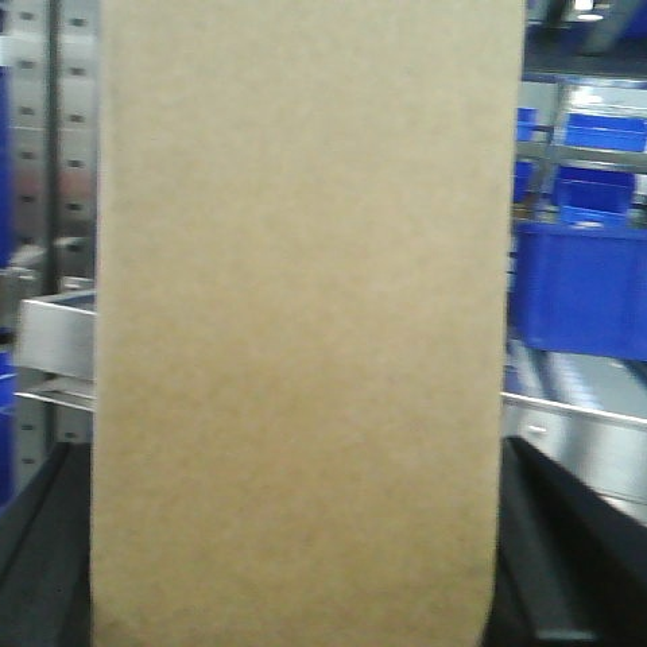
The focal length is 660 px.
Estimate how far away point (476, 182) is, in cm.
7.5
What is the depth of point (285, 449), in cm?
7.6
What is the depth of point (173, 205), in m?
0.071
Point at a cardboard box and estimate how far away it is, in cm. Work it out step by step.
Pixel: (309, 312)
Edge pixels: (98, 319), (505, 327)
Apparent size = sqrt((505 - 98)^2 + (327 - 319)^2) = 407 px
Physical size: about 4.7 cm
Depth = focal length * physical size / apparent size = 660 * 4.7 / 407 = 7.6 cm
